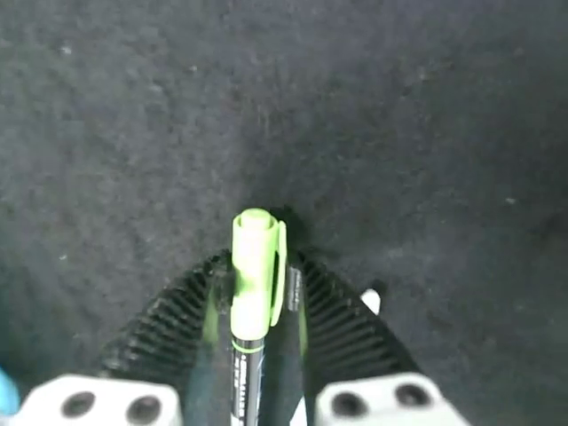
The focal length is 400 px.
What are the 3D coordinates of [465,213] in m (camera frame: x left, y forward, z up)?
(-0.055, 0.119, -0.001)

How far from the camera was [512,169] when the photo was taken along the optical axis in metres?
0.111

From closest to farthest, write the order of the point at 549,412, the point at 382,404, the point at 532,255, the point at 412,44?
the point at 382,404 < the point at 412,44 < the point at 532,255 < the point at 549,412

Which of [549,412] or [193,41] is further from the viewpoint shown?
[549,412]

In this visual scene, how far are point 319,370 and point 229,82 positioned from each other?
0.237 feet

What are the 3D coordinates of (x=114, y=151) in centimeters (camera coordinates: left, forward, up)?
(4.7, 11.5, 1.7)

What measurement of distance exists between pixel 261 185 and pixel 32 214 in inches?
2.91

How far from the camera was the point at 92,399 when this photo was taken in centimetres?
7.5

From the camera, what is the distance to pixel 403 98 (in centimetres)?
10.3

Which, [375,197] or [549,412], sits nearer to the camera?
[375,197]

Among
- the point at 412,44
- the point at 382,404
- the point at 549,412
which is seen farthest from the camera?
the point at 549,412

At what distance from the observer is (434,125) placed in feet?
0.348

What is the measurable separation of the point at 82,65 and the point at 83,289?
0.078m

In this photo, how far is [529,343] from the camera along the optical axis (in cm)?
14.3

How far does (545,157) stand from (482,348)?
7.4 centimetres

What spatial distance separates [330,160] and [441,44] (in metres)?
0.039

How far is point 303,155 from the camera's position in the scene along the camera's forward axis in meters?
0.113

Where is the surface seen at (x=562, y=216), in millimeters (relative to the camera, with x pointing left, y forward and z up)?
(-83, 117, -2)

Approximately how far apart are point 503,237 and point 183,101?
0.101 m

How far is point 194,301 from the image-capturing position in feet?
0.339

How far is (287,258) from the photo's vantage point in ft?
0.400

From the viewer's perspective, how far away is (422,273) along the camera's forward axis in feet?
0.428

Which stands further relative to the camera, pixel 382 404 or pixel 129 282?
pixel 129 282
